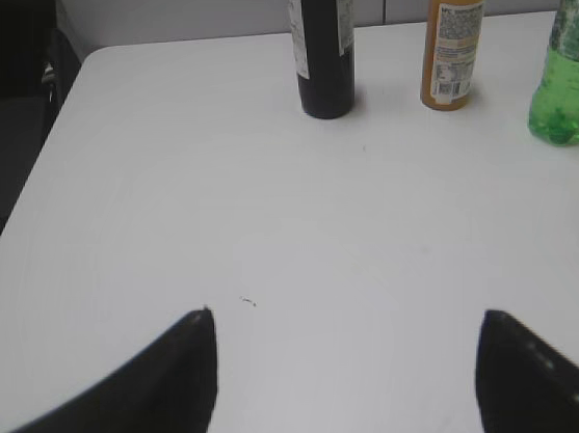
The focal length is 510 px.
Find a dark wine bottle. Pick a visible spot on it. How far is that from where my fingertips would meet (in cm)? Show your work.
Where the fingertips would meet: at (345, 350), depth: about 12.0 cm
Dark wine bottle: at (319, 1), depth: about 44.8 cm
Forward = object depth - fingertip depth = 44.8 - 12.0 = 32.8 cm
Right of the fingertips: about -1.7 cm
Down from the fingertips: about -21.7 cm
Distance = sqrt(forward^2 + right^2 + down^2) = sqrt(32.8^2 + (-1.7)^2 + (-21.7)^2) = 39.4 cm
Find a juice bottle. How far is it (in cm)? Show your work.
Pixel: (455, 1)
Edges: (427, 39), (476, 46)
Apparent size = sqrt((476 - 427)^2 + (46 - 39)^2) = 49 px
Real size: about 4.7 cm
Depth = focal length * real size / apparent size = 510 * 4.7 / 49 = 48.9 cm
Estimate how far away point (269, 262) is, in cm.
41.4
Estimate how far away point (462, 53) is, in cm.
48.7
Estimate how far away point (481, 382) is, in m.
0.115
